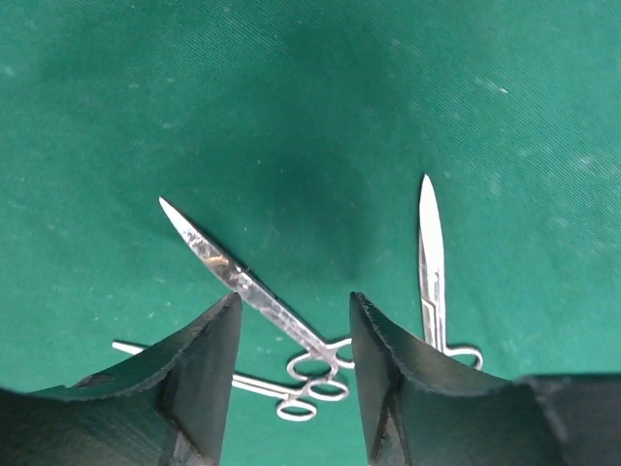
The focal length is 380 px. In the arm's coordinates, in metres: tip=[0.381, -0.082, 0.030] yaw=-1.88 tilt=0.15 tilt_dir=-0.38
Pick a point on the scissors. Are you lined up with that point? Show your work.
Scissors: at (233, 275)
Spot straight below the gripper: (296, 275)
Error right in the picture ≈ -0.026 m
Error up in the picture ≈ 0.001 m
Picture right, in the arm's axes = (cos(yaw), sin(yaw)) = (cos(-1.88), sin(-1.88)) = (-0.304, -0.953)
Picture up, in the arm's axes = (-sin(yaw), cos(yaw)) = (0.953, -0.304)
Move = error right × picture right + error up × picture up = -0.026 × (-0.304, -0.953) + 0.001 × (0.953, -0.304) = (0.009, 0.024) m
New position = tip + move = (0.381, -0.082) + (0.009, 0.024) = (0.390, -0.058) m
Length of the move = √(0.009² + 0.024²) = 0.026 m
Lined up (within 0.02 m)? 0.026 ≥ 0.02, so no
